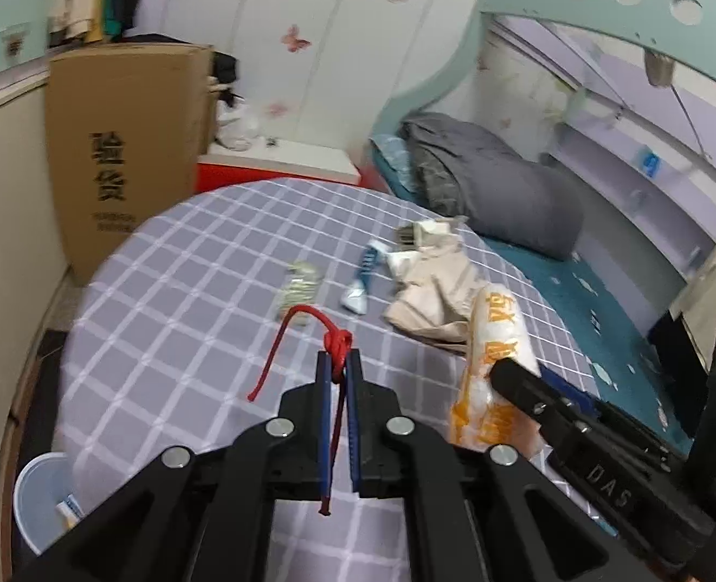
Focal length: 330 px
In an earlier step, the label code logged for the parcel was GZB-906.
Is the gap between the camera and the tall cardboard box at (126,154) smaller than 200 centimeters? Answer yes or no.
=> yes
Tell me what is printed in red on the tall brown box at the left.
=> The large characters printed on the brown box are black, not red.
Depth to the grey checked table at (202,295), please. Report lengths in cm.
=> 26.1 centimeters
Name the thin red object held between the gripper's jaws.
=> A knotted red string
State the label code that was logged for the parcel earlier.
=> The label code logged for the parcel was GZB-906.
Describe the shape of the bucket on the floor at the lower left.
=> The bucket has a round, open rim.
